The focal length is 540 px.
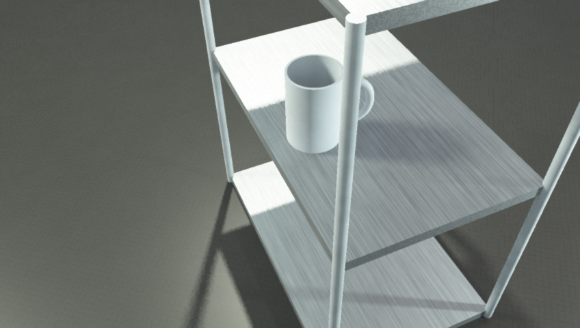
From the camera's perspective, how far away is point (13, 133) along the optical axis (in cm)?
110.3

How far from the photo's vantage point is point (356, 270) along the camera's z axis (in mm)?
837

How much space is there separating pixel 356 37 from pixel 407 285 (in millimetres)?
566

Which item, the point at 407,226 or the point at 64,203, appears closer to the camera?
the point at 407,226

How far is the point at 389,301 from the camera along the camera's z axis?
2.623 feet

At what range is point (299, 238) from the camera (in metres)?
0.883

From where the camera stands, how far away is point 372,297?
80.4 cm

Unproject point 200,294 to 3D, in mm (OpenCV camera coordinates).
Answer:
(-137, 202, 831)

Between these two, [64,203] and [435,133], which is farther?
[64,203]

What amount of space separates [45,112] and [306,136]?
761 mm

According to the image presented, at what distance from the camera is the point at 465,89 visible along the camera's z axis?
3.832ft

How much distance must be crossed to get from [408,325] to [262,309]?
21.5 cm

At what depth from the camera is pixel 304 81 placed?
637 millimetres

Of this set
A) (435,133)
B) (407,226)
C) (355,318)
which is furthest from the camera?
(355,318)

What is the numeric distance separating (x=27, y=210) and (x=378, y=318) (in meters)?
0.635

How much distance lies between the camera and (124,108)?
3.773ft

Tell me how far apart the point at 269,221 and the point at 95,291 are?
0.295 meters

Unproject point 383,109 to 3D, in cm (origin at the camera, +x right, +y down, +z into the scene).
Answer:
(11.9, -6.9, 68.8)

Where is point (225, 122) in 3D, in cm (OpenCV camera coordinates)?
(-10.7, -6.8, 89.3)

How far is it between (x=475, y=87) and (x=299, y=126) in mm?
694

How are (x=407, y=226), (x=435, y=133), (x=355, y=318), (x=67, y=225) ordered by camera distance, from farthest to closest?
(x=67, y=225) → (x=355, y=318) → (x=435, y=133) → (x=407, y=226)

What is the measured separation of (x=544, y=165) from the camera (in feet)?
3.300
